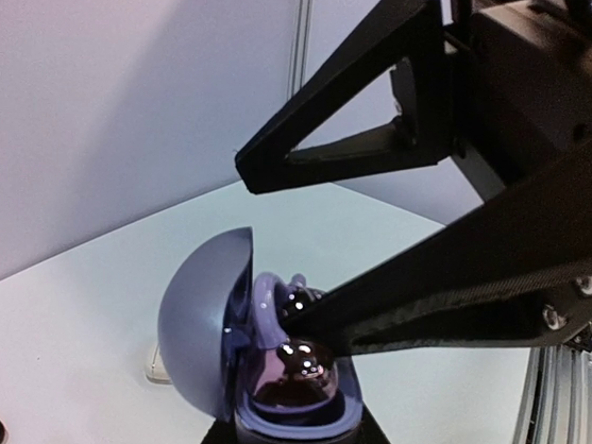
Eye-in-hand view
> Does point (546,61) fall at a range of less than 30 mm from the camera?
No
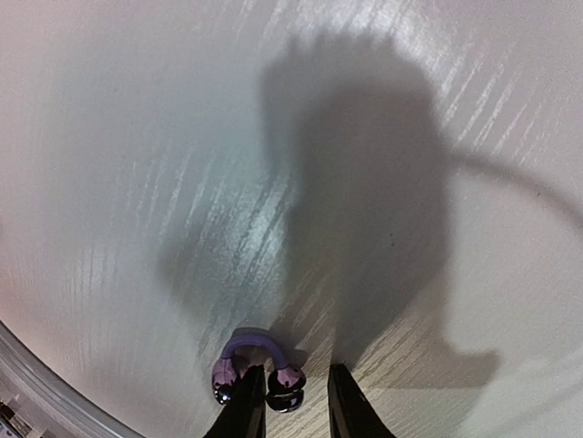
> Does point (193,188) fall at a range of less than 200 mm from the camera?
Yes
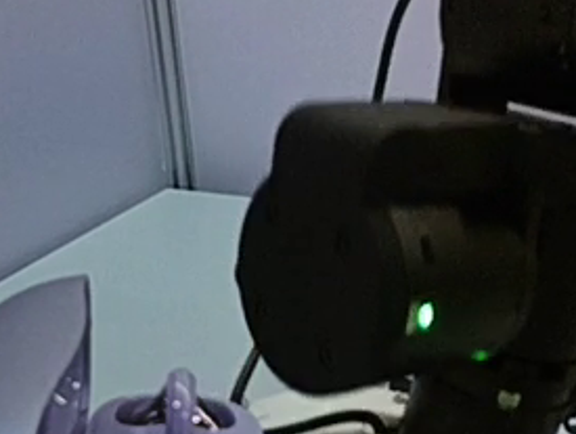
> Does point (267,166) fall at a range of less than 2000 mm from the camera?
Yes
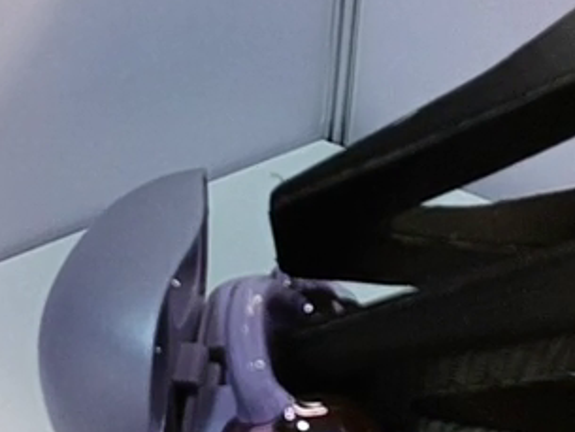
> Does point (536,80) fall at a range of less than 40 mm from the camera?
No
